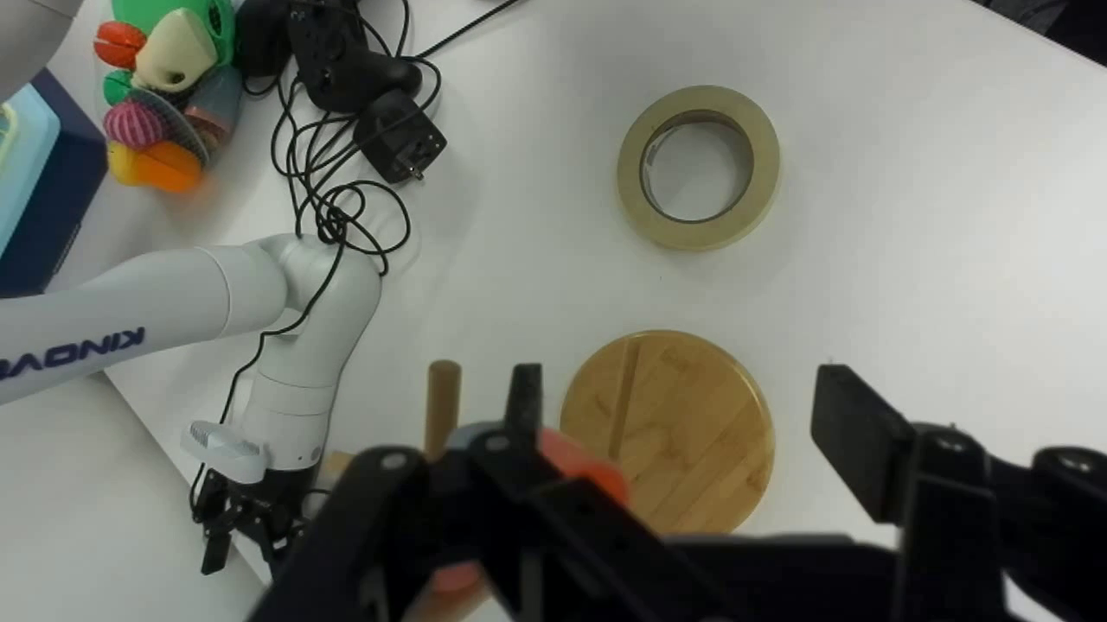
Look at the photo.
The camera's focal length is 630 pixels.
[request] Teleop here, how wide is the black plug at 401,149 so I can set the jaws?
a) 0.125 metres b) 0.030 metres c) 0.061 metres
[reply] c)
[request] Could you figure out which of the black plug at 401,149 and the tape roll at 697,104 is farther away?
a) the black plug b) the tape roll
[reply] a)
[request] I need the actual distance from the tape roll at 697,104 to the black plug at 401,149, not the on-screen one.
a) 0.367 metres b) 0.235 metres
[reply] b)
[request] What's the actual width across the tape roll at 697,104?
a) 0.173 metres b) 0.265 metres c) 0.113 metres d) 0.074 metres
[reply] c)
